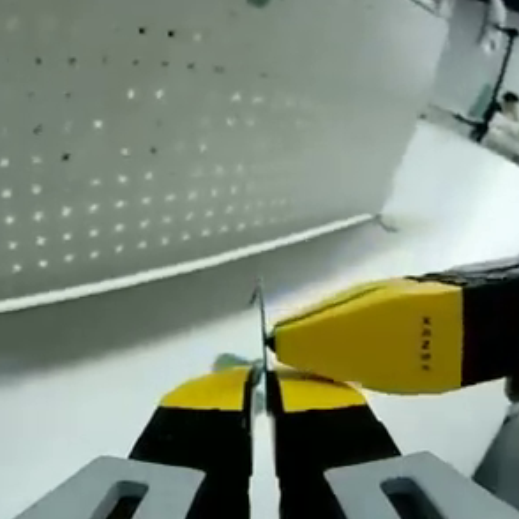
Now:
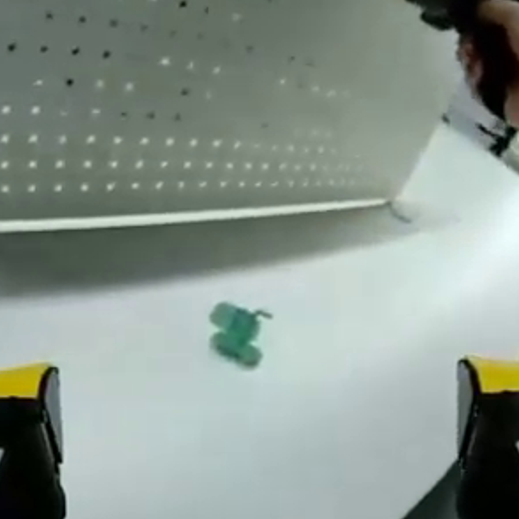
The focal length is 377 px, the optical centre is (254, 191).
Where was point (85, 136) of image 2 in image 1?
[61, 210]
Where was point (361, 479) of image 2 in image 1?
hidden
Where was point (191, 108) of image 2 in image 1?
[163, 165]
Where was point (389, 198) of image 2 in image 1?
[375, 212]
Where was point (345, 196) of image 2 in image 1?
[330, 219]
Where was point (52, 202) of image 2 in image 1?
[39, 277]
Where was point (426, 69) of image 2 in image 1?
[396, 72]
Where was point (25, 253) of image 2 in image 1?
[22, 330]
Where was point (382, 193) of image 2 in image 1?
[368, 208]
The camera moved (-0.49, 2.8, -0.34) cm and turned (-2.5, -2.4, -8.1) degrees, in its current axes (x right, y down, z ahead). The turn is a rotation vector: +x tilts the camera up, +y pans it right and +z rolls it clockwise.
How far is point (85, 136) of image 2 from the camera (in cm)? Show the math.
Same point in image 1: (61, 210)
Lens distortion: too large to triangulate
Depth ≈ 30.0 cm
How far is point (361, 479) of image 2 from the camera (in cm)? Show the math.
Same point in image 1: hidden, so can't triangulate
Depth ≈ 22.3 cm
